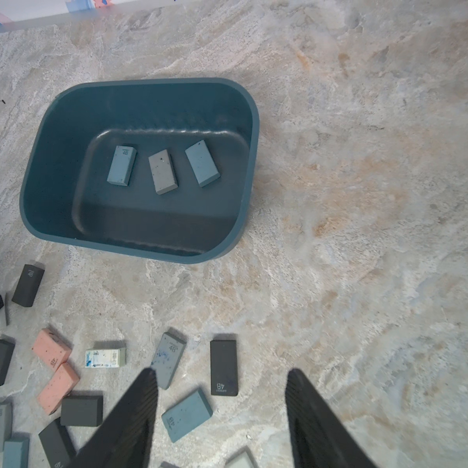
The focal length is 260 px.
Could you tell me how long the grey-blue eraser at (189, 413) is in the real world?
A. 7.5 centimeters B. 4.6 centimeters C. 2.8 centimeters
B. 4.6 centimeters
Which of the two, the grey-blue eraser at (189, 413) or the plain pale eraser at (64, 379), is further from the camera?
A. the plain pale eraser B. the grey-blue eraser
A. the plain pale eraser
